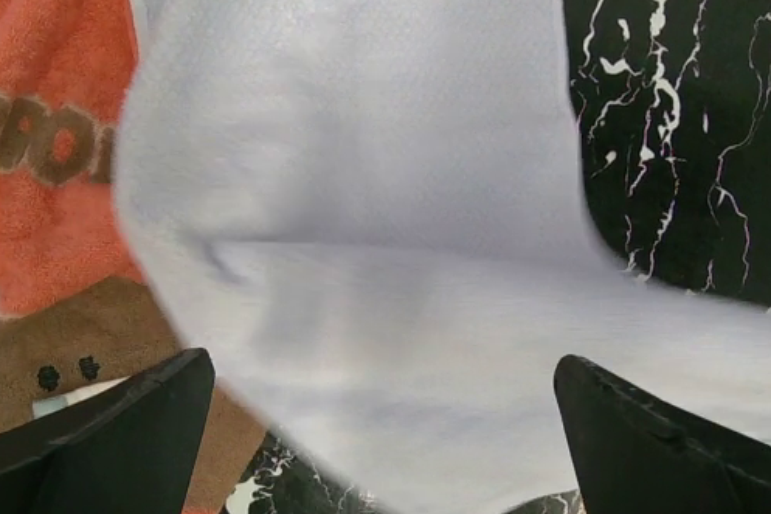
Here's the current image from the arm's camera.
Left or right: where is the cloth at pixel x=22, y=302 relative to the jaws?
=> The cloth at pixel x=22, y=302? left.
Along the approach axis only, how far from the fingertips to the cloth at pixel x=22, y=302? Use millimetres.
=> About 82 millimetres.
